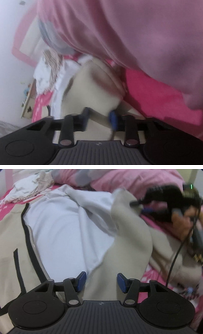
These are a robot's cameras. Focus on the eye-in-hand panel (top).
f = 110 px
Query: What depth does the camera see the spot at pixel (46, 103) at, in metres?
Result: Roughly 0.599 metres.
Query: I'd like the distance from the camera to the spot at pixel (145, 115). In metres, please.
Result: It's about 0.155 metres away.
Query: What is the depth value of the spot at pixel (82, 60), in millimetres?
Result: The spot at pixel (82, 60) sits about 411 millimetres away.
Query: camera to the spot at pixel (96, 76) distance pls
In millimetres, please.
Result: Roughly 157 millimetres.
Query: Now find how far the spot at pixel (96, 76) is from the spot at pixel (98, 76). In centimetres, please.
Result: About 0.3 centimetres.
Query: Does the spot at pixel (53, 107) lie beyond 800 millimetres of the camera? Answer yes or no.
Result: no
